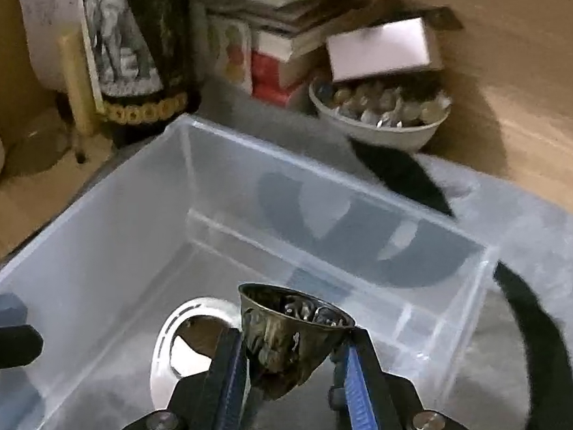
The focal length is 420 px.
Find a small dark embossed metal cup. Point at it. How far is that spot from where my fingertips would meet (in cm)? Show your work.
Where the fingertips would meet: at (294, 358), depth ~ 12.9 cm
Small dark embossed metal cup: at (292, 332), depth ~ 11.1 cm
Forward = object depth - fingertip depth = 11.1 - 12.9 = -1.8 cm
Right of the fingertips ~ -0.1 cm
Down from the fingertips ~ -1.3 cm
Distance = sqrt(forward**2 + right**2 + down**2) = sqrt((-1.8)**2 + (-0.1)**2 + (-1.3)**2) = 2.2 cm
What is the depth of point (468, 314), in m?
0.139
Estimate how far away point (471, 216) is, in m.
0.272
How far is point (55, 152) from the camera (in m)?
0.337
